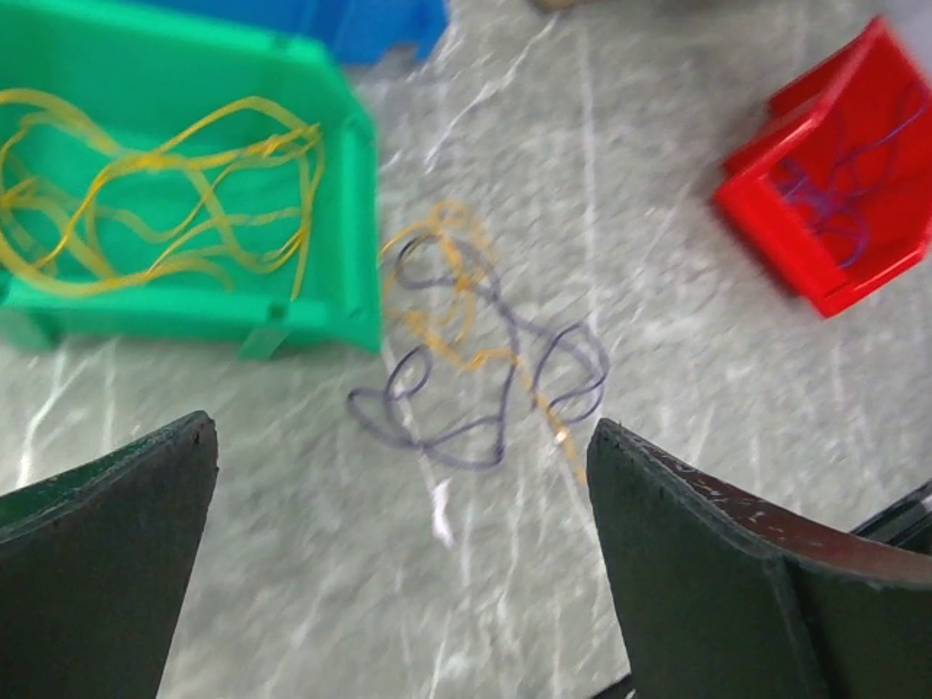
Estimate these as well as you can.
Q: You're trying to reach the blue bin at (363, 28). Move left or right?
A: Left
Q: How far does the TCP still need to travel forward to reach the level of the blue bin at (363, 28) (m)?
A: 0.248 meters
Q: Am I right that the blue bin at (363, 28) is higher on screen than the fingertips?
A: Yes
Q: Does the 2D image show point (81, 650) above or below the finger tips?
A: Below
